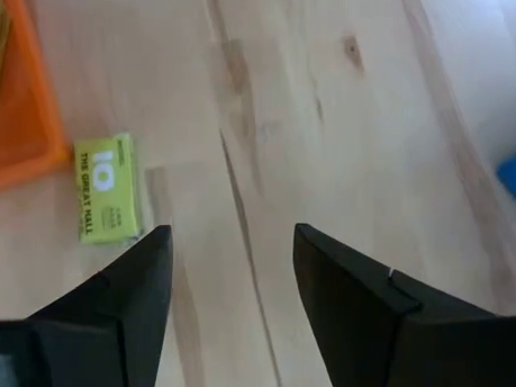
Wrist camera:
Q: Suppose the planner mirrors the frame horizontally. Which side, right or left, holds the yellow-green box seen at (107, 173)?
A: right
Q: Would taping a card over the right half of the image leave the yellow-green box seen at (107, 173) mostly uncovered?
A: yes
